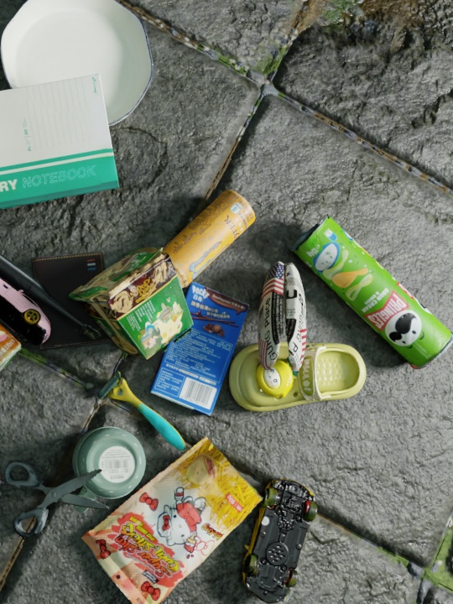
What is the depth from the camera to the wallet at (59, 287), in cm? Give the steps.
Opposite edges: (66, 255), (76, 346)
Actual size across the view ≈ 12.0 cm
Size in the image = √((76 − 66)² + (346 − 255)²) = 92 px
Focal length ≈ 770 px
Distance = focal length × actual size / size in the image = 770 × 12.0 / 92 = 100.4 cm
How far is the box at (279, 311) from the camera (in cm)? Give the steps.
Opposite edges: (277, 262), (272, 370)
Actual size across the view ≈ 13.9 cm
Size in the image = √((277 − 272)² + (370 − 262)²) = 108 px
Distance = focal length × actual size / size in the image = 770 × 13.9 / 108 = 99.1 cm
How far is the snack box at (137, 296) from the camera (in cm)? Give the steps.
Opposite edges: (91, 315), (171, 260)
Actual size across the view ≈ 12.2 cm
Size in the image = √((171 − 91)² + (315 − 260)²) = 97 px
Distance = focal length × actual size / size in the image = 770 × 12.2 / 97 = 96.8 cm
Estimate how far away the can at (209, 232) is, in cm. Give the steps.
Opposite edges: (174, 269), (247, 200)
Actual size across the view ≈ 13.3 cm
Size in the image = √((247 − 174)² + (269 − 200)²) = 100 px
Distance = focal length × actual size / size in the image = 770 × 13.3 / 100 = 102.4 cm
